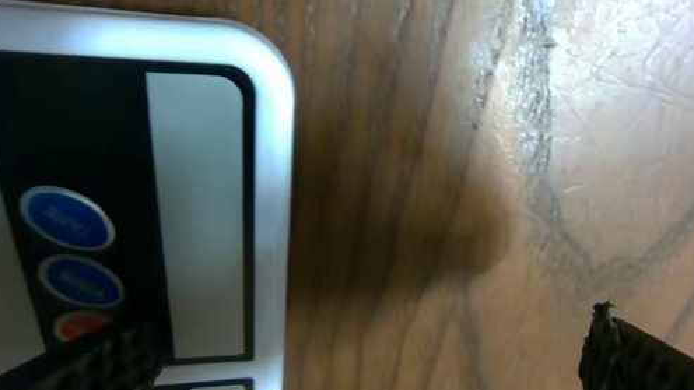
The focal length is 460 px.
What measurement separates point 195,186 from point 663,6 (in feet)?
0.33

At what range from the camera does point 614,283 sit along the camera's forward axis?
125 millimetres

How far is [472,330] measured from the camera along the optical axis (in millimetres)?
129

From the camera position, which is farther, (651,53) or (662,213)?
(662,213)

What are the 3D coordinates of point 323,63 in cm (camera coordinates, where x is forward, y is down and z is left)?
(9.1, -2.7, 0.5)

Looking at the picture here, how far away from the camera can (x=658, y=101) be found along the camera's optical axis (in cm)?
10.0

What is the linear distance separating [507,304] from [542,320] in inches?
0.54

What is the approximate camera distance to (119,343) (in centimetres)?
8.8

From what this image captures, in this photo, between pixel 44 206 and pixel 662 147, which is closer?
pixel 44 206

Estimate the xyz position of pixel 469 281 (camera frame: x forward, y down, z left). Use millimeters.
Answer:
(120, 23, -33)

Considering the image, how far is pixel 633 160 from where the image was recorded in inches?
4.20

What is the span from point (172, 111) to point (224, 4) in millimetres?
24

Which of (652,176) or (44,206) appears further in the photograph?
(652,176)

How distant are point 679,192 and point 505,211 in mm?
47

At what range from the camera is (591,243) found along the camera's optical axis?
11.8cm

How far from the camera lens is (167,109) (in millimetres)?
77

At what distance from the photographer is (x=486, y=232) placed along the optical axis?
0.11 meters

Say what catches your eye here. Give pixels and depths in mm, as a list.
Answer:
- scale [270,140]: 83 mm
